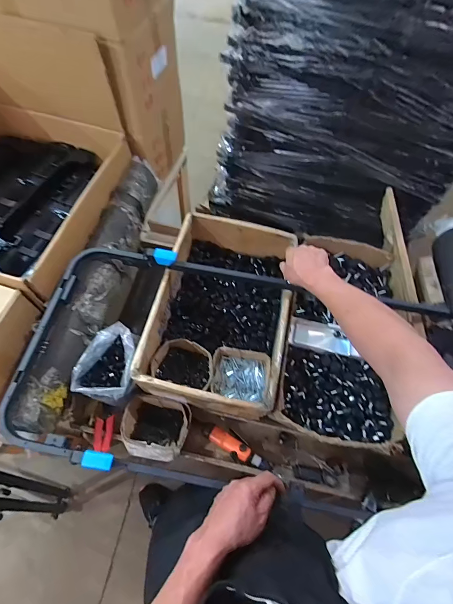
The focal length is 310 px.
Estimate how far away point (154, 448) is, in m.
0.77
